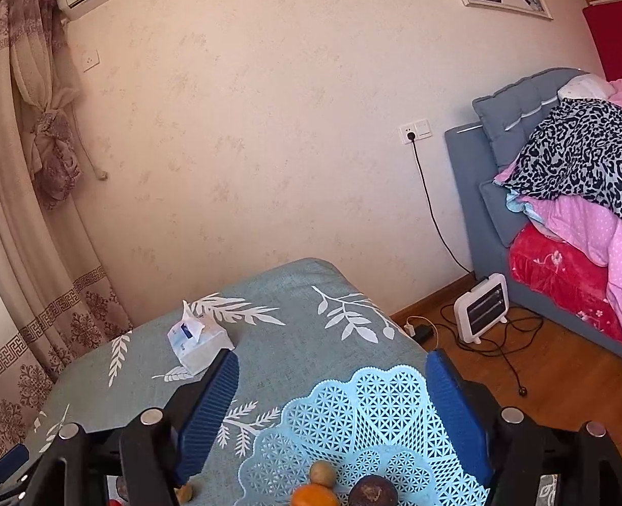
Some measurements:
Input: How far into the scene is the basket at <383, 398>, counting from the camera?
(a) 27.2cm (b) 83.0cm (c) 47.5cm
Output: a
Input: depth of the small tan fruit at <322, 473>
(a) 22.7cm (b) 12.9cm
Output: a
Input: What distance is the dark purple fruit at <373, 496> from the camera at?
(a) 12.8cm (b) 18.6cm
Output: b
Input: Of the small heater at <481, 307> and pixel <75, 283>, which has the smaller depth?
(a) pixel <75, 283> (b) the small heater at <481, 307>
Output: a
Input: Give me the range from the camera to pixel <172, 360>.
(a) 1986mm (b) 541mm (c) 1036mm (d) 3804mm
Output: b
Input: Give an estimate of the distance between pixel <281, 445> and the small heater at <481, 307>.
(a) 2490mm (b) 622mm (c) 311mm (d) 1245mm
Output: d
